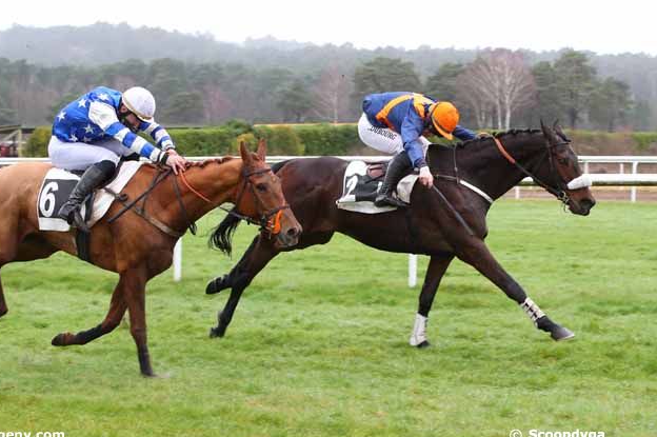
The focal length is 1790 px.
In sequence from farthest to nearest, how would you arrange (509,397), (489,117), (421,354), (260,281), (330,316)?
(489,117)
(260,281)
(330,316)
(421,354)
(509,397)

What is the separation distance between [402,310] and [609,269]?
3863 millimetres

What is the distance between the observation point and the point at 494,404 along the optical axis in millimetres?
9806

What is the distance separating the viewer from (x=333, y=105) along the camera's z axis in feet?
254

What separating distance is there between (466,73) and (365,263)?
59.0 meters

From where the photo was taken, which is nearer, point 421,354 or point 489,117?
point 421,354

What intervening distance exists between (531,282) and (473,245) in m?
5.00

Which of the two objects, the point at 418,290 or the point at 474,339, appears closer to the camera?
the point at 474,339

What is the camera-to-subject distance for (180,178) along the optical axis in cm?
1100

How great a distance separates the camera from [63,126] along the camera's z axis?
11482 mm

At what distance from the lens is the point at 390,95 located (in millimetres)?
13790

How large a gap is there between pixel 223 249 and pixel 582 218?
15.6 m

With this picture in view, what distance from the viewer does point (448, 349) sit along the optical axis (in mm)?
12899

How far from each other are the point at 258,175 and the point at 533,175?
3.41 meters

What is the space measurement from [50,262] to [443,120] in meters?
8.81

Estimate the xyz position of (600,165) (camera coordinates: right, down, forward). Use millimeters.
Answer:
(6387, -1235, 41945)

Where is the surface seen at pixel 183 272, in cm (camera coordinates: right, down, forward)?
(-151, 56, 1864)

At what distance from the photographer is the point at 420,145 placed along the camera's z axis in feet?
41.6

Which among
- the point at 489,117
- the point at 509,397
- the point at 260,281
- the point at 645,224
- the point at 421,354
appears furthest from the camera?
the point at 489,117

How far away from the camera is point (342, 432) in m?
8.84

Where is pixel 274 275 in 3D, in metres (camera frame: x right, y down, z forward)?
(-0.56, 0.59, 18.41)

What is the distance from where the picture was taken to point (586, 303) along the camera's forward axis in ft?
50.7

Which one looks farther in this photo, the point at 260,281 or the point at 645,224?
the point at 645,224
